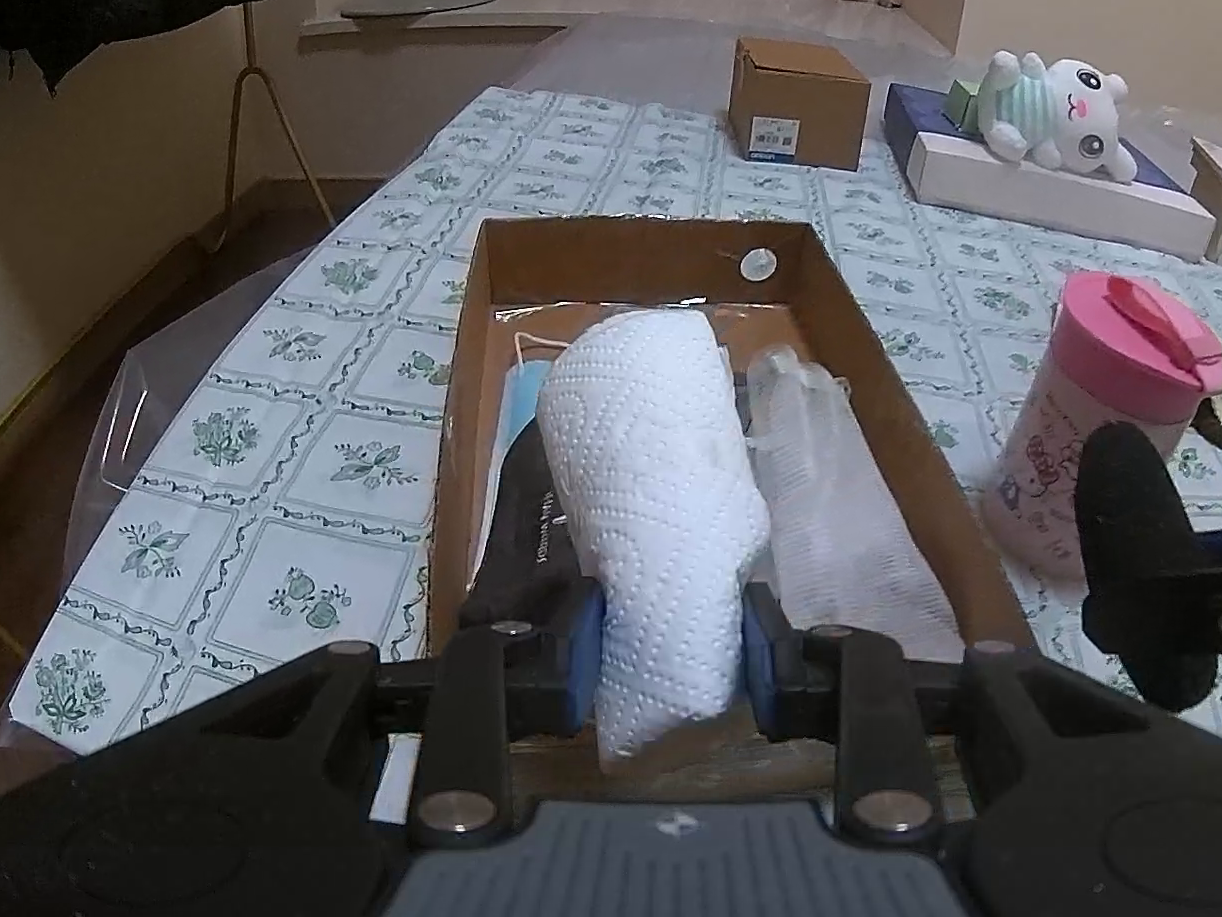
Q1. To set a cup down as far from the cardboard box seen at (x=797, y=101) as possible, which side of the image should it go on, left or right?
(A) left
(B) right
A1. A

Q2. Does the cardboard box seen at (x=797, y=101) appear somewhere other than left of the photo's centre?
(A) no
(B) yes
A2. B

